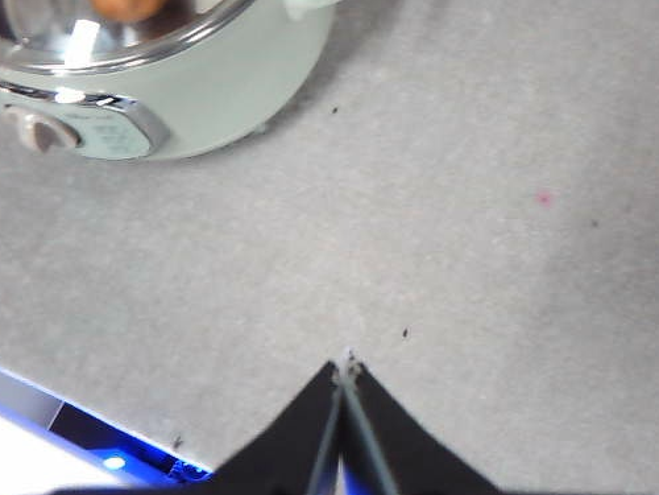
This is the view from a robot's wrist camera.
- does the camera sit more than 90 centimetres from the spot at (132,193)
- no
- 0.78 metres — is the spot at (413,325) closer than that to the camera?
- yes
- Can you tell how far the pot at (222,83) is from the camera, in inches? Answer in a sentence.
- The range from the camera to the pot at (222,83) is 13.3 inches.
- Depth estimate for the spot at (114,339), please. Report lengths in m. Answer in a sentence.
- Measured from the camera, the spot at (114,339) is 0.405 metres away.
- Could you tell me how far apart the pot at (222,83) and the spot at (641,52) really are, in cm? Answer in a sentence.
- The vector from the pot at (222,83) to the spot at (641,52) has a length of 30.2 centimetres.
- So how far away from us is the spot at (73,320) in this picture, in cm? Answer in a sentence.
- The spot at (73,320) is at a depth of 40.9 centimetres.
